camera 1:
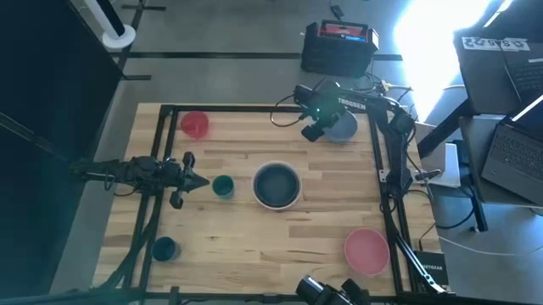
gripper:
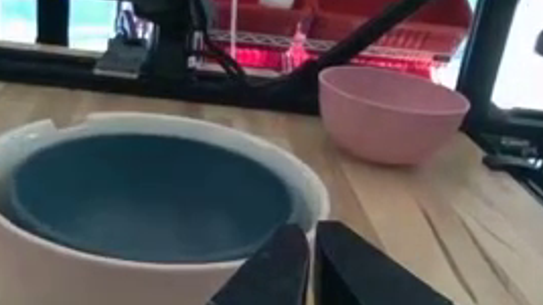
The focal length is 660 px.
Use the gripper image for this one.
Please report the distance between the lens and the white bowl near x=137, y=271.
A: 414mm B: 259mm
B: 259mm
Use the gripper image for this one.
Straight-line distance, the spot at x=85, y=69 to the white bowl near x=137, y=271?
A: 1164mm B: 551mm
B: 551mm
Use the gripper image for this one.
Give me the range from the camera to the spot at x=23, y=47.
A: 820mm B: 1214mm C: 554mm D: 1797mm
A: 820mm
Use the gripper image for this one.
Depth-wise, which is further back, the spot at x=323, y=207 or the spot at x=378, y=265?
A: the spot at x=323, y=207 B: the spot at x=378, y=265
A: the spot at x=323, y=207
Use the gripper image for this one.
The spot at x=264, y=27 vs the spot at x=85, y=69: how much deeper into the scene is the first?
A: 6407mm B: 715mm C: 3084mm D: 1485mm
D: 1485mm
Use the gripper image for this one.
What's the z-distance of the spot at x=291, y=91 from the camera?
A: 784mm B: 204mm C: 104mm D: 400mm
A: 784mm
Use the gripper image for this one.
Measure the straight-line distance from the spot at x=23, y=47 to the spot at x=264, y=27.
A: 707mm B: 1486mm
B: 1486mm
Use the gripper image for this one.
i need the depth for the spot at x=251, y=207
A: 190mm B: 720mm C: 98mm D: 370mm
D: 370mm
